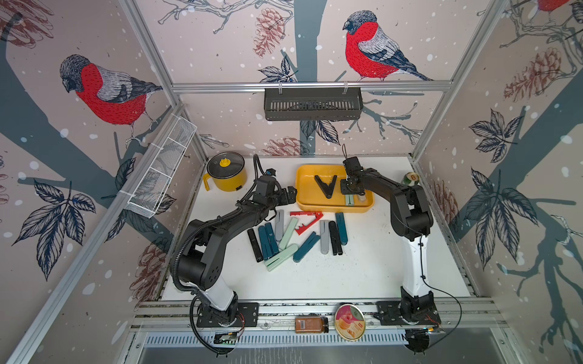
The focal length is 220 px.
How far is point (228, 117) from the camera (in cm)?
108.9
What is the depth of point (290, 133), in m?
1.17
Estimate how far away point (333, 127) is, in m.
1.15
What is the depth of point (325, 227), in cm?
93.2
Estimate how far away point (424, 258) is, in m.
0.62
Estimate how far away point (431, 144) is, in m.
1.15
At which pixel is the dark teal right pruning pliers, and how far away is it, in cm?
(340, 222), 95.1 cm
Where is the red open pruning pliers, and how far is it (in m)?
(303, 229), 0.939 m
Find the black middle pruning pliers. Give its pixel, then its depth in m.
(336, 246), 0.887 m
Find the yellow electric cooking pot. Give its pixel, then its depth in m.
(227, 170), 1.018 m
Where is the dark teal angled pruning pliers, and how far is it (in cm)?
(313, 237), 91.0 cm
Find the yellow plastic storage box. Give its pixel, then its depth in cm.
(310, 198), 105.4 cm
